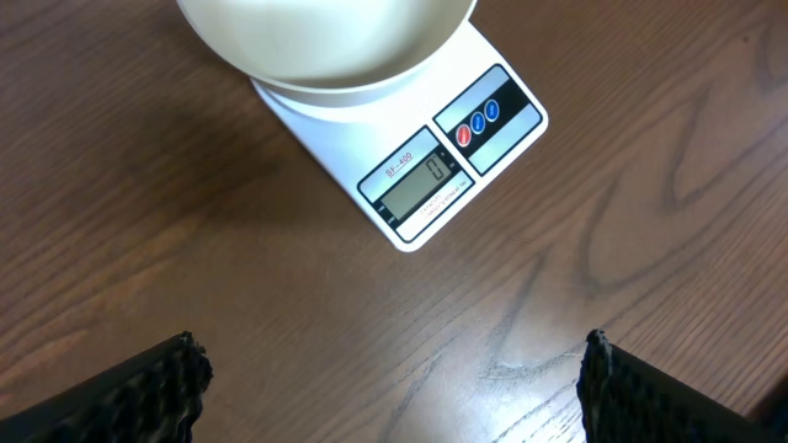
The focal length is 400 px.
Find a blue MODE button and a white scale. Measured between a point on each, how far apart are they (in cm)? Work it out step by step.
Blue MODE button: at (490, 106), depth ≈ 29.5 cm
White scale: at (414, 149), depth ≈ 28.7 cm
Gap in the image plane ≈ 6.6 cm
Depth gap = 29.5 - 28.7 = 0.8 cm
Straight-line distance = √(gap in the image plane² + depth gap²) = √(6.6² + 0.8²) = 6.6 cm
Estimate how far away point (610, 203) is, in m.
0.311
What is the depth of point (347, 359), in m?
0.285
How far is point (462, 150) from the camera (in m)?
0.291
